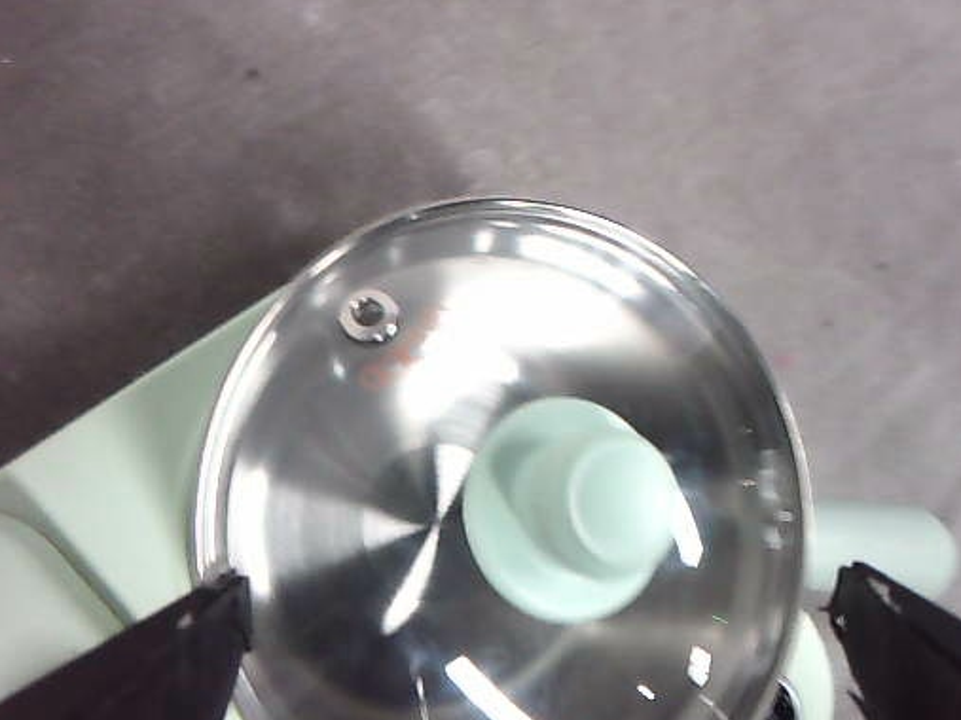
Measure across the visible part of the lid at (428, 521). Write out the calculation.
Real span ≈ 15.1 cm
Opposite edges: (198, 521), (804, 521)
Apparent span = 804 - 198 = 606 px
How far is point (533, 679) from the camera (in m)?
0.201
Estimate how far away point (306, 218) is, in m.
0.346
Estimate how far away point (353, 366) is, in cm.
19.4
